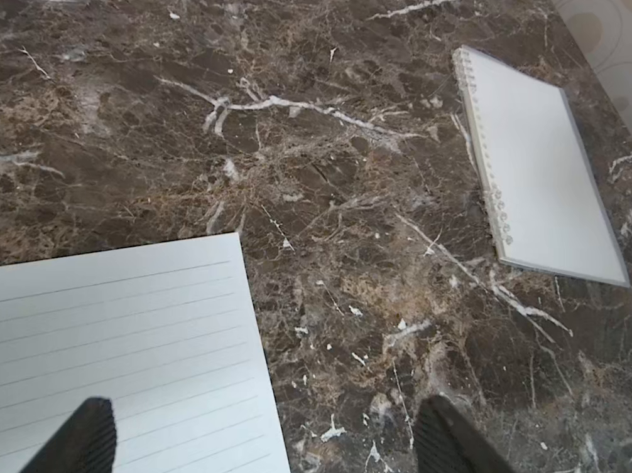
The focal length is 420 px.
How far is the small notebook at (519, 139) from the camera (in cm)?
38.4
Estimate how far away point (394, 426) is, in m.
0.250
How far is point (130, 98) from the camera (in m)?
0.271
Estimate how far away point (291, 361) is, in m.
0.242
